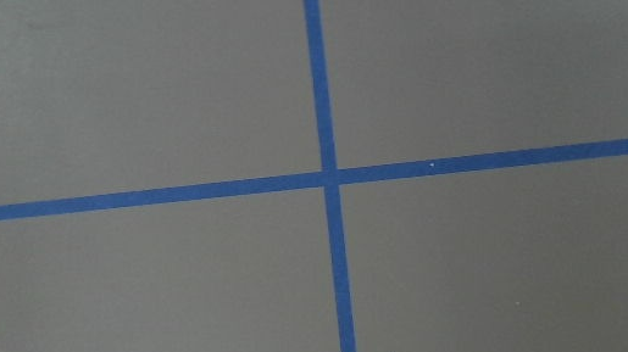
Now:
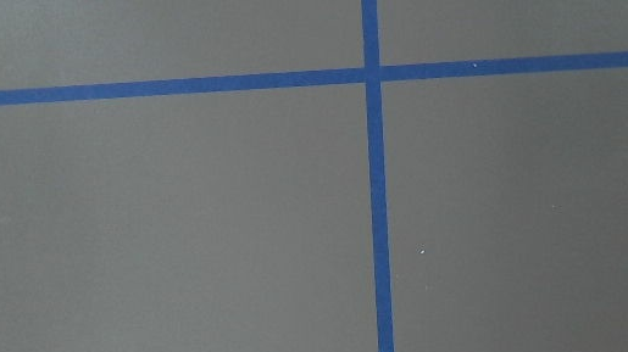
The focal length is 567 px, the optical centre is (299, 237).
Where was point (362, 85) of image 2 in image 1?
[321, 189]
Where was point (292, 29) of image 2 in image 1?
[248, 137]
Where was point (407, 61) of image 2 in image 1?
[365, 163]
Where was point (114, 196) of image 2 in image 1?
[80, 310]
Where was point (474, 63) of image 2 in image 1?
[432, 163]
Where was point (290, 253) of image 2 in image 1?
out of view
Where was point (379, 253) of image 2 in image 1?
out of view
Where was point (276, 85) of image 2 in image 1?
[235, 193]
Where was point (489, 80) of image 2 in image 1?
[447, 179]
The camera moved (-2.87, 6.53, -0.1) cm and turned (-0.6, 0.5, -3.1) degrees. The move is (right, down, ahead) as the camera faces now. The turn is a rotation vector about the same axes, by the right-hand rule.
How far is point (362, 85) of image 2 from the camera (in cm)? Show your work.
In image 1: (321, 189)
Lens distortion: small
With the camera's turn undone = (321, 189) rotated by (0.6, -0.5, 3.1) degrees = (319, 184)
Disparity in y = 184 - 85 = 99 px
Pixels from centre = 184 - 237 = -53 px
Depth = (focal length * move down - pixels from centre * move ahead) / disparity = (567 * 6.53 - (-53) * (-0.1)) / 99 = (3702.51 - 5.3) / 99 = 3697.21 / 99 = 37.3 cm
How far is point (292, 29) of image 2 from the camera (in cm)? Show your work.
In image 1: (248, 137)
Lens distortion: small
With the camera's turn undone = (248, 137) rotated by (0.6, -0.5, 3.1) degrees = (249, 128)
Disparity in y = 128 - 29 = 99 px
Pixels from centre = 128 - 237 = -109 px
Depth = (focal length * move down - pixels from centre * move ahead) / disparity = (567 * 6.53 - (-109) * (-0.1)) / 99 = (3702.51 - 10.9) / 99 = 3691.61 / 99 = 37.3 cm
